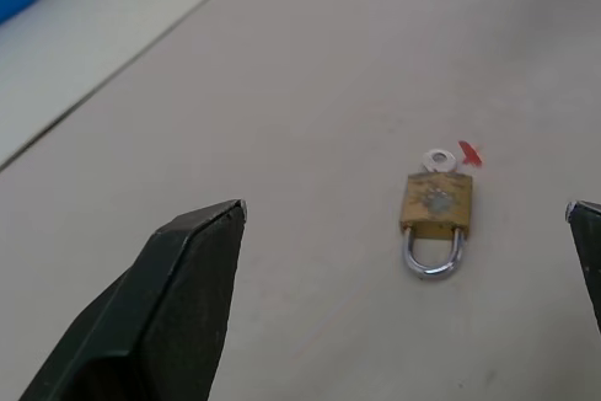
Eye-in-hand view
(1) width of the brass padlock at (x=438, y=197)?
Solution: roughly 2.4 centimeters
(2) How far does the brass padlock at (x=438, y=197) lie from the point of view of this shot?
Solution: Close to 17.1 centimeters.
